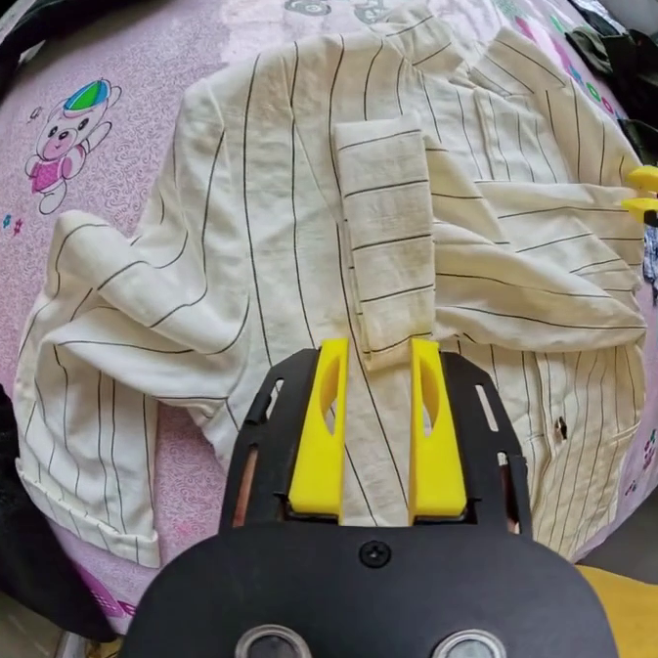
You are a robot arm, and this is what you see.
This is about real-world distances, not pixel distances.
distance the point at (579, 236) and the point at (206, 241)
Reply in plain English.

29.3 cm

When you look at this picture and think about how far things are from the camera, which would you say is nearer, the point at (579, 236) or the point at (233, 192)? Reply in plain English.

The point at (233, 192) is nearer.

How far does the point at (369, 334) lie from the point of view of this shot? Reply in plain English.

15.4 cm.

Tell me the distance from the viewpoint to the point at (548, 257). Reply in plain English.

It's about 17.5 cm away.

Ranking the point at (206, 241) and the point at (185, 469) by distance from the camera, which comes out farther? Reply in plain English.

The farther one is the point at (185, 469).

How far into the scene is the point at (207, 300), counting from the camera? Reply in plain English.

The point at (207, 300) sits about 12.9 cm away.

